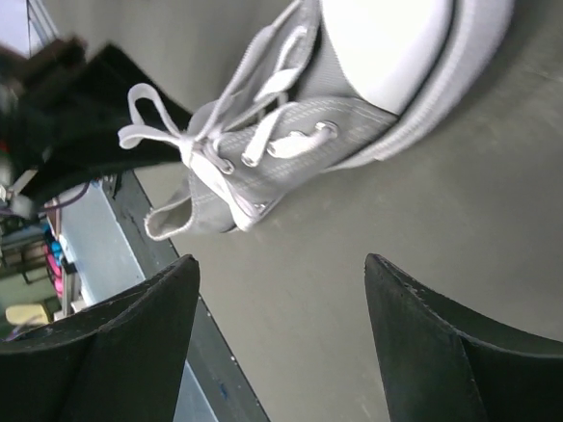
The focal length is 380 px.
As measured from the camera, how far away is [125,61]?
260 millimetres

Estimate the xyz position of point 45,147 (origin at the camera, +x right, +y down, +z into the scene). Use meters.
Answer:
(-0.136, -0.037, 0.220)

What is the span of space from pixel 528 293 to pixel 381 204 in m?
0.082

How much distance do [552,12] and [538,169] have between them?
0.189 feet

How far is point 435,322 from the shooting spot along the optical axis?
0.275 ft

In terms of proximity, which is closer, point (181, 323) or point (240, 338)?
point (181, 323)

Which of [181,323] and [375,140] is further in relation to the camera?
[375,140]

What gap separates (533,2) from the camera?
13.6 cm

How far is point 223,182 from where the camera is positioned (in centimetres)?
19.9

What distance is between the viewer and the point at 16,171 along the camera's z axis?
22.0 centimetres

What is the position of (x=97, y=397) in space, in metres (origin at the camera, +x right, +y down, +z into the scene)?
(-0.034, 0.035, 0.070)

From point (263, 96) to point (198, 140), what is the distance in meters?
0.043

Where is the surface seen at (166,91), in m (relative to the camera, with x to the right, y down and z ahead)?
(-0.111, -0.116, 0.365)

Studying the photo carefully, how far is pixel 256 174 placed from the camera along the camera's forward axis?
7.71 inches

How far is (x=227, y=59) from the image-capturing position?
0.282 meters

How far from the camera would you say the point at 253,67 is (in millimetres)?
206

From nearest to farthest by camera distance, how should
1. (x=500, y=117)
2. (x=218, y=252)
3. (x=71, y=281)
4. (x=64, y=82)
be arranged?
1. (x=500, y=117)
2. (x=64, y=82)
3. (x=218, y=252)
4. (x=71, y=281)

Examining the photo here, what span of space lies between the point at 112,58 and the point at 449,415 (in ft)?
0.887

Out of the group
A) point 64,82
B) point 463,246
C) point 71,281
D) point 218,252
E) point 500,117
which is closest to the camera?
point 500,117

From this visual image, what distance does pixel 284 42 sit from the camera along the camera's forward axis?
0.183m

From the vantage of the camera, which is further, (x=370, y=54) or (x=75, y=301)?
(x=75, y=301)

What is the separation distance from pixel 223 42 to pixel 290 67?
0.436ft

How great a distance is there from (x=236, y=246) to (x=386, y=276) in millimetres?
231
